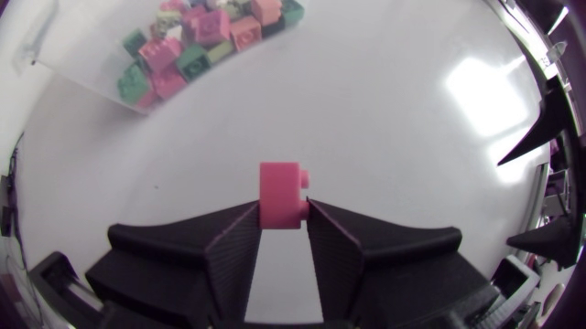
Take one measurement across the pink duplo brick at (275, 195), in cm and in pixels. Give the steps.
True span ≈ 1.9 cm
Edge pixels: (259, 195), (300, 195)
Span in pixels = 300 - 259 = 41 px
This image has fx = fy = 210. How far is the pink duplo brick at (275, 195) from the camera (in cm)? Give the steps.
Distance = focal length · true span / span in pixels = 210 · 1.9 / 41 = 9.7 cm
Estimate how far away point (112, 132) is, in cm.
19.7
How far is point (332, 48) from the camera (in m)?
0.222
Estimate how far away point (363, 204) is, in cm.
17.7
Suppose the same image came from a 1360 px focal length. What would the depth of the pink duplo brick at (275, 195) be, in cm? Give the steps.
Distance = focal length · true span / span in pixels = 1360 · 1.9 / 41 = 63.0 cm
